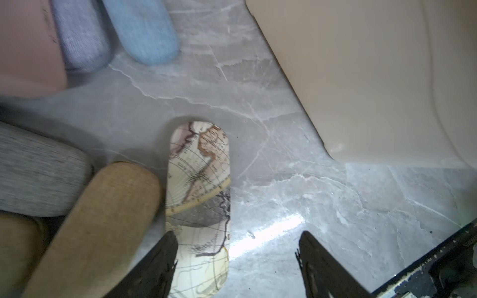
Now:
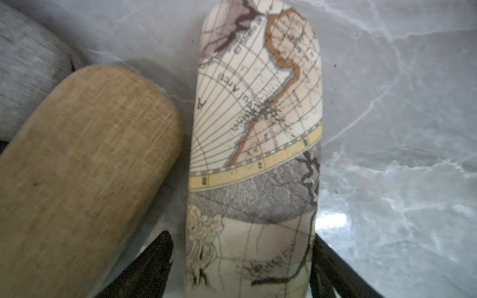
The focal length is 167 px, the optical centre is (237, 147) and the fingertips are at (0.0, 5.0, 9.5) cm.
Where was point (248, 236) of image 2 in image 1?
[193, 233]
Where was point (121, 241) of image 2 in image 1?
[135, 254]
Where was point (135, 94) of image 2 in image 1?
[136, 176]
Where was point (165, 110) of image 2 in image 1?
[152, 181]
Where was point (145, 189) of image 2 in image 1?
[146, 223]
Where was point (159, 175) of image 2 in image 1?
[152, 214]
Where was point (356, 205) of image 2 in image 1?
[259, 206]
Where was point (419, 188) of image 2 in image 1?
[286, 190]
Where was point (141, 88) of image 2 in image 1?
[139, 172]
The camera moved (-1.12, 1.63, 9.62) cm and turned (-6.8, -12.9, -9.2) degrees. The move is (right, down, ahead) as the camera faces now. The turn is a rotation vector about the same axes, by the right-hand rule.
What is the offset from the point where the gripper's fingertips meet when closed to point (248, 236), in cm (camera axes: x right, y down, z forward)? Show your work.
Same point in image 1: (193, 233)
Lens distortion: small, but non-square pixels can throw off triangulation
Estimated depth ≈ 6.8 cm
Right of the camera ≈ 0.4 cm
Down from the camera ≈ 3.4 cm
Offset = (right, down, depth) − fingertips = (0.4, 3.4, 6.8) − (0.0, 5.0, 9.5) = (0.4, -1.6, -2.7) cm
Would the fingertips close on that exact spot? no
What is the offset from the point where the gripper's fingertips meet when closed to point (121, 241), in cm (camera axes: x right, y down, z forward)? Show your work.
Same point in image 1: (135, 254)
Lens distortion: small
With the camera's turn undone = (135, 254) rotated by (6.8, 12.9, 9.2) degrees = (174, 207)
Shift in x = 174 − 121 = 53 px
Pixels from centre = 174 − 237 = -63 px
Depth = (focal length × move right − pixels from centre × move ahead) / shift = (167 × (-1.12) − (-63) × 9.62) / 53 = (-187.04 − (-606.06)) / 53 = 419.02 / 53 = 7.9 cm
Right of the camera ≈ -5.5 cm
Down from the camera ≈ 4.2 cm
Offset = (right, down, depth) − fingertips = (-5.5, 4.2, 7.9) − (0.0, 5.0, 9.5) = (-5.5, -0.8, -1.6) cm
Would the fingertips close on that exact spot? no
